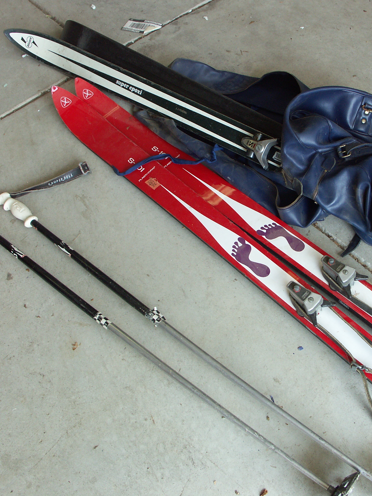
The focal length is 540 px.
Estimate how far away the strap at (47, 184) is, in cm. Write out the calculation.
Edges: (13, 198), (88, 166)
Physical size ≈ 19.4 cm
Size in pixels = √((88 - 13)² + (198 - 166)²) = 82 px
Depth = focal length · physical size / size in pixels = 540 · 19.4 / 82 = 127.8 cm
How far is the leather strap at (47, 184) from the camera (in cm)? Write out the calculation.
Edges: (12, 198), (88, 166)
Physical size ≈ 19.6 cm
Size in pixels = √((88 - 12)² + (198 - 166)²) = 82 px
Depth = focal length · physical size / size in pixels = 540 · 19.6 / 82 = 129.1 cm
